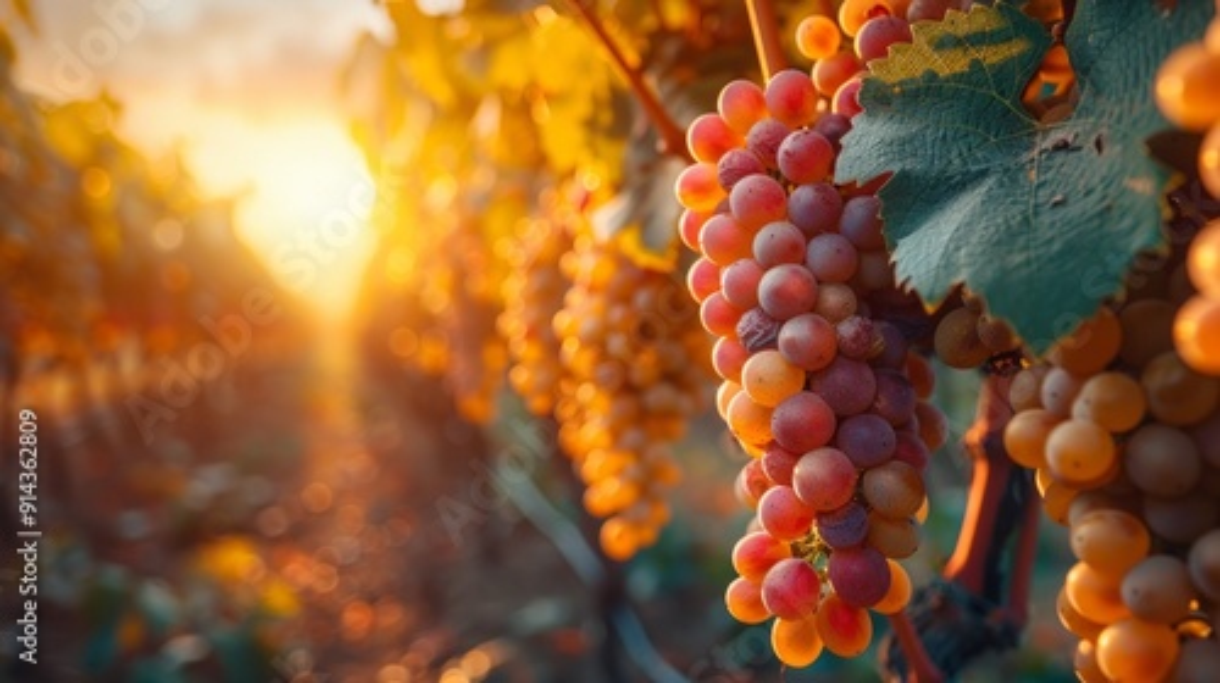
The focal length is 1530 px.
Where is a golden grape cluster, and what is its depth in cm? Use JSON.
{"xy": [606, 369], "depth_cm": 68.2}
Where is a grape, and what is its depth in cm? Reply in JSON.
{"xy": [1157, 589], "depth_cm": 36.0}
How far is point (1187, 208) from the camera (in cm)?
38.8
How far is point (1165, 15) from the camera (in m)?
0.376
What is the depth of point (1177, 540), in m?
0.364
